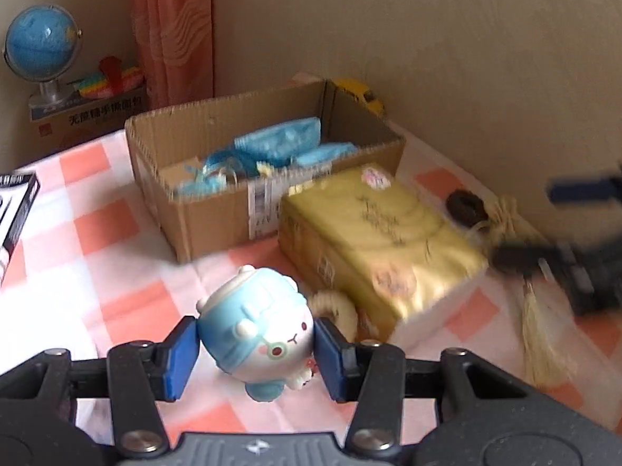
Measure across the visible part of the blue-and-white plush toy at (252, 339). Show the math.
True size ≈ 4.3 cm
Edges: (215, 364), (308, 303)
Apparent size = √((308 - 215)² + (364 - 303)²) = 111 px
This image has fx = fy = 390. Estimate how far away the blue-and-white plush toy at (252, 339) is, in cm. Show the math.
Depth = focal length × true size / apparent size = 390 × 4.3 / 111 = 15.1 cm
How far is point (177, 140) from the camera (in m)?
0.382
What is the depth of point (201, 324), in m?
0.150
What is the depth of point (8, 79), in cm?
95.8
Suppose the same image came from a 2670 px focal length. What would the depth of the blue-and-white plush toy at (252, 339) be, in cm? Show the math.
Depth = focal length × true size / apparent size = 2670 × 4.3 / 111 = 103.4 cm
